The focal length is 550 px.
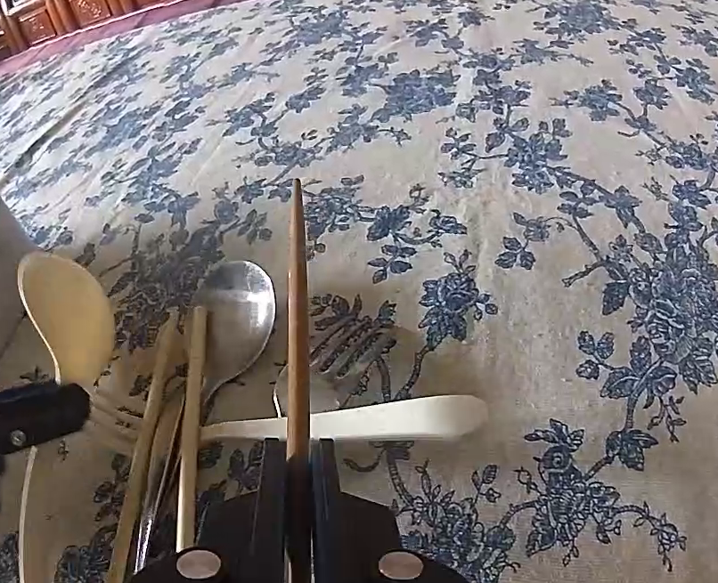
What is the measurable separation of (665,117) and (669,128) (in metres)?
0.012

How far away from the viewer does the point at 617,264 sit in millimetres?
211

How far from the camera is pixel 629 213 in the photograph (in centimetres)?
23.0

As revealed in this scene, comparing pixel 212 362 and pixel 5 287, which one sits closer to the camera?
pixel 212 362

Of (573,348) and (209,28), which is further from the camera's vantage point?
(209,28)

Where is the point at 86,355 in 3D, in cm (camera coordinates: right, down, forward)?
(-10.3, 2.4, 18.9)

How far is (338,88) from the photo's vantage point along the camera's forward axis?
0.359 metres

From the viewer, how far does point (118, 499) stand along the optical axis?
0.588 feet

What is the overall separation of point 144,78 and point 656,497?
0.513 m

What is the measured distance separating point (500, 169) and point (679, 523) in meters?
0.186

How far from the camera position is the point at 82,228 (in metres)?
0.310

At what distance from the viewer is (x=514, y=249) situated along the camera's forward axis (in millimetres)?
228

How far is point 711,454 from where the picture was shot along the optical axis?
0.150 metres

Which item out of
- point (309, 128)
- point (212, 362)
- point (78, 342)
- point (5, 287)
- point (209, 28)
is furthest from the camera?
point (209, 28)

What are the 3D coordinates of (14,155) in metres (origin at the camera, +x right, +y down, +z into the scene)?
(-0.320, -0.135, 0.433)

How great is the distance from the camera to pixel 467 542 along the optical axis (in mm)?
151

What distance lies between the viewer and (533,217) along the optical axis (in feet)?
0.784

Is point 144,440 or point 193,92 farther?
point 193,92

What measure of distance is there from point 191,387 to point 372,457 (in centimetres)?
7.3

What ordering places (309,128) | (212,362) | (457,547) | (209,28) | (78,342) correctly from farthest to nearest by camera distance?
(209,28) > (309,128) > (212,362) > (78,342) > (457,547)

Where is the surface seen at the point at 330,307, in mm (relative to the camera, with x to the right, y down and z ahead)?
(-11, 7, 225)

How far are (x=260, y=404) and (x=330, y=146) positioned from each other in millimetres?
169

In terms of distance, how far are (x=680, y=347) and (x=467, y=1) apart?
38.5cm
